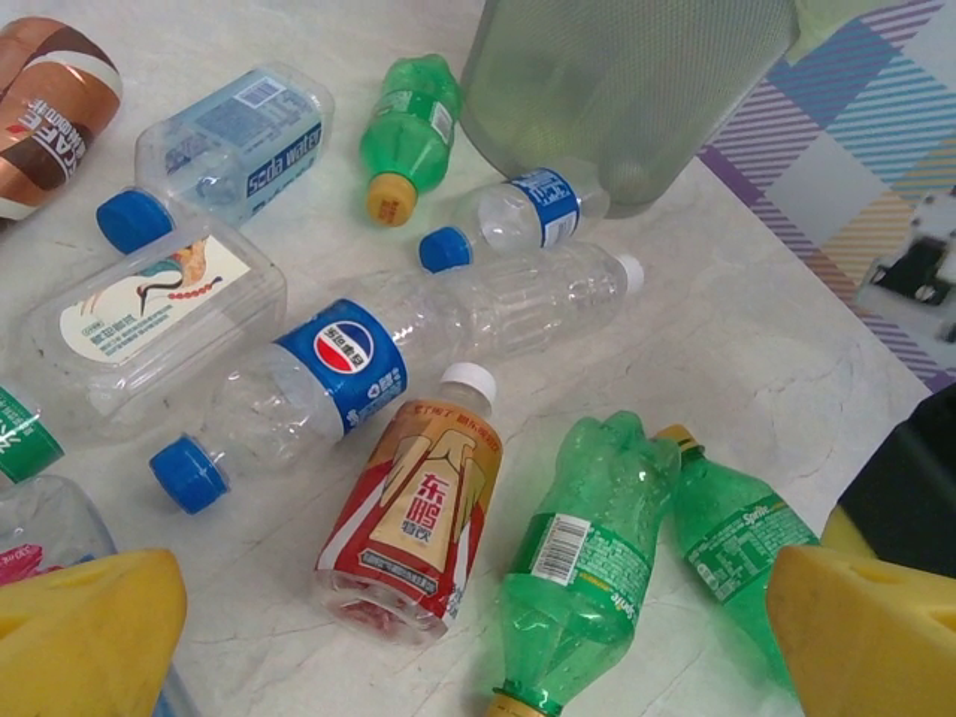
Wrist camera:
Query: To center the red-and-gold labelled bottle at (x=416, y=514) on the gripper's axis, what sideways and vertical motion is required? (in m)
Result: To center the red-and-gold labelled bottle at (x=416, y=514) on the tool axis, the gripper moves 0.022 m to the left and 0.084 m down.
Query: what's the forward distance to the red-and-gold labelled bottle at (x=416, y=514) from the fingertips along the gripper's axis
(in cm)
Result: Ignoring sideways offset, the red-and-gold labelled bottle at (x=416, y=514) is ahead of the fingertips along the tool axis by 11.4 cm.
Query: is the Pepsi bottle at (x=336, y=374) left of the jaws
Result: Yes.
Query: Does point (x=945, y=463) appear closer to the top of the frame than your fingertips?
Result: Yes.
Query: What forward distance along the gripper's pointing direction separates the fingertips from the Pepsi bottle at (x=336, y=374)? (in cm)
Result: The forward offset of the Pepsi bottle at (x=336, y=374) from the gripper's fingertips along the gripper's axis is 16.2 cm.
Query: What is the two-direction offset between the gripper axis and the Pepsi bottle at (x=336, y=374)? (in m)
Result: The in-plane displacement from the gripper axis to the Pepsi bottle at (x=336, y=374) amounts to 0.059 m to the left and 0.047 m down.
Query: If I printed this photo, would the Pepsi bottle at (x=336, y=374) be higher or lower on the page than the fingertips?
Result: The Pepsi bottle at (x=336, y=374) is higher in the photo.
